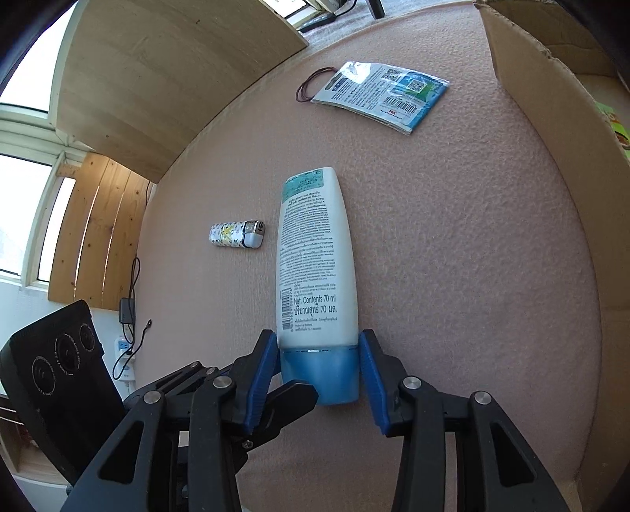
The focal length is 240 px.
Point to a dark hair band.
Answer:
(311,85)

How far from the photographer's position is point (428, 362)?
105 millimetres

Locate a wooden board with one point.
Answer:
(158, 79)

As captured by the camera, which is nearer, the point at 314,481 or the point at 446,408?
the point at 446,408

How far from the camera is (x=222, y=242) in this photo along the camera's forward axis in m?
0.220

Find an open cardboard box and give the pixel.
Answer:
(551, 138)

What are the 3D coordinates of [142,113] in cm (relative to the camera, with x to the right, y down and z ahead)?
(-35.2, -32.5, 31.5)

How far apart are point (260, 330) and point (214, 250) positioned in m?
0.116

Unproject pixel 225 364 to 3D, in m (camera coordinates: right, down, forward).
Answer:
(-0.084, 0.084, 0.205)

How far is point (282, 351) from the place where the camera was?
0.128m

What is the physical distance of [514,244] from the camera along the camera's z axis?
8.6 centimetres

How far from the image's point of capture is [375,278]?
0.130 m

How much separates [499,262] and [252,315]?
173mm

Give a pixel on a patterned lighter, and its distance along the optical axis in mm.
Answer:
(236,235), 202 mm

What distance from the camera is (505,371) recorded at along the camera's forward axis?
0.080 metres

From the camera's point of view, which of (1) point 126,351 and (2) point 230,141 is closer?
(2) point 230,141

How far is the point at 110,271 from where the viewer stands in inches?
19.54

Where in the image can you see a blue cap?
(331, 371)

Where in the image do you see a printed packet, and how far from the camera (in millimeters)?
(382, 95), 135 millimeters

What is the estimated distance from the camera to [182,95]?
298 mm

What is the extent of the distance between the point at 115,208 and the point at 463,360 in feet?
2.667

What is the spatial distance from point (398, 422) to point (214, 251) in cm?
23.6
